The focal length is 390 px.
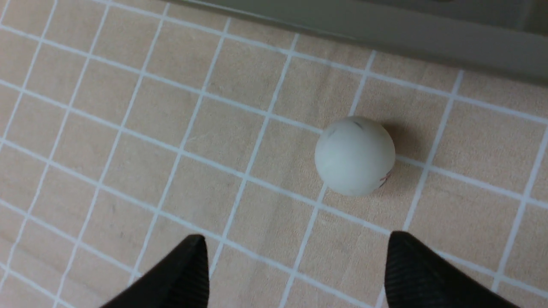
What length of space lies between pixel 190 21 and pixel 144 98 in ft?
0.196

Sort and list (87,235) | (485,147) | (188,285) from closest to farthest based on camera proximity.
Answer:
(188,285), (485,147), (87,235)

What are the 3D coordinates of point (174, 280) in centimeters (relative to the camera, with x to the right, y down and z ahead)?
(-2.5, 2.7, 8.9)

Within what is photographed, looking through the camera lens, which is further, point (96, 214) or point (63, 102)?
point (63, 102)

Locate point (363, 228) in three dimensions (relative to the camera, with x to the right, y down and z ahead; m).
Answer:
(0.044, 0.037, 0.211)

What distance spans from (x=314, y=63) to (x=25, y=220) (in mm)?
227

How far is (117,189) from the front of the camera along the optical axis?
25.6 centimetres

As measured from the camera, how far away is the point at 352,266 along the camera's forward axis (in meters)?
0.209

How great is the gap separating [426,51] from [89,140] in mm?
228

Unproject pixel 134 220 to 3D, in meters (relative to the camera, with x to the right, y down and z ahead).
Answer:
(-0.095, 0.038, 0.249)

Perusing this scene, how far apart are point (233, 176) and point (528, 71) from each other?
0.161 meters

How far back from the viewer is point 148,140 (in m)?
0.255

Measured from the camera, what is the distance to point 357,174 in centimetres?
18.2

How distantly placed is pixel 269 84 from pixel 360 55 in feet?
0.185

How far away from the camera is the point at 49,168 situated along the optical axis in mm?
273

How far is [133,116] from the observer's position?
26.0 centimetres

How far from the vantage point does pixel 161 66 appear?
10.21 inches

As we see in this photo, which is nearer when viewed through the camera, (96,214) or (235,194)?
(235,194)

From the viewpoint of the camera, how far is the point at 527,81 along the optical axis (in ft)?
0.396

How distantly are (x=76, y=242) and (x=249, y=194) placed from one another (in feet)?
0.410

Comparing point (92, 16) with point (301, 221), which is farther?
point (92, 16)

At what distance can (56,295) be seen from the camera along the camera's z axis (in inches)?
10.13

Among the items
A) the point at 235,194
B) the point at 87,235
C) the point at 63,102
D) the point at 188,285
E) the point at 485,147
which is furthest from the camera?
the point at 63,102
